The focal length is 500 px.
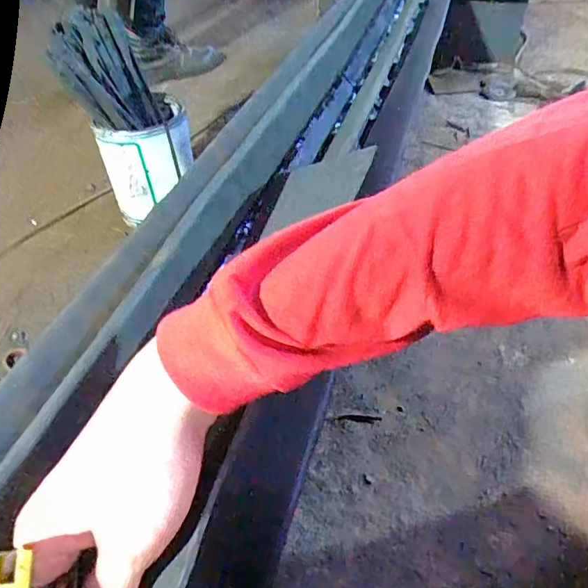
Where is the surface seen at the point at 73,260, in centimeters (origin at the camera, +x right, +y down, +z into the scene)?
(-39.0, -5.8, 88.6)

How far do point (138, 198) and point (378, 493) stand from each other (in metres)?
0.63

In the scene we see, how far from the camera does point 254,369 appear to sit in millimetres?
206

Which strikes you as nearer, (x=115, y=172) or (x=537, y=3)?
(x=115, y=172)

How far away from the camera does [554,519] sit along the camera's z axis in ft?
1.79

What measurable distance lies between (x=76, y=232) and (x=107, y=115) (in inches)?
9.56

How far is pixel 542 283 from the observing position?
228mm

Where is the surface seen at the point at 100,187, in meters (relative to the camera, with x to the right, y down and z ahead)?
(-0.392, -0.216, 1.013)

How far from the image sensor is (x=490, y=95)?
1274 mm

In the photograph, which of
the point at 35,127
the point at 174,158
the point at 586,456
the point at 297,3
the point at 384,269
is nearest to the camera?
the point at 384,269

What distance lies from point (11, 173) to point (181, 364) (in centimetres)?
110.0

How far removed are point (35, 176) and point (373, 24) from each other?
0.76 m

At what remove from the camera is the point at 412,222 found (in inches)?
8.20

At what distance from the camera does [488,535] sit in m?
0.54

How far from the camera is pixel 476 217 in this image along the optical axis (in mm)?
209

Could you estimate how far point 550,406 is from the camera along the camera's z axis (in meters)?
0.64

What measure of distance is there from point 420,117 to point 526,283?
1021mm

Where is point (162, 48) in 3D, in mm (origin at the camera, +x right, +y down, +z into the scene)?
(-350, -656, 1333)

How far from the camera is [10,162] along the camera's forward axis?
112.9 centimetres

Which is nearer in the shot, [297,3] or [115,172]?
[115,172]

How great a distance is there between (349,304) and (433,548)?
433 millimetres

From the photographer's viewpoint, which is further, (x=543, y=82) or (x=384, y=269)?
(x=543, y=82)

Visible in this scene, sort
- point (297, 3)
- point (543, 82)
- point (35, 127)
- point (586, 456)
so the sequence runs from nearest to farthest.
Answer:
point (586, 456)
point (35, 127)
point (543, 82)
point (297, 3)
